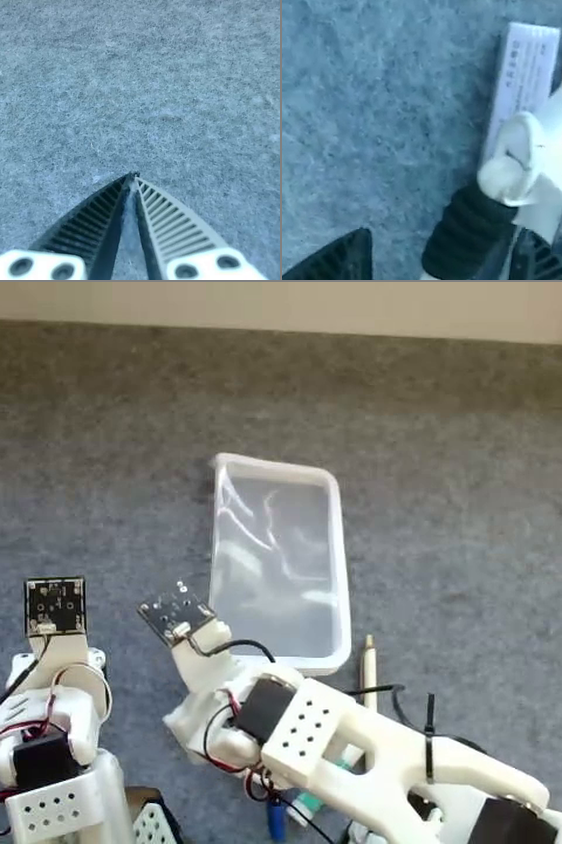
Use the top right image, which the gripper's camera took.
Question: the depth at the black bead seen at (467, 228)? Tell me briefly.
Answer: The black bead seen at (467, 228) appears at a camera distance of 5.0 inches.

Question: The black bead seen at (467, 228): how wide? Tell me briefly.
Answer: In reality, the black bead seen at (467, 228) is 0.6 inches wide.

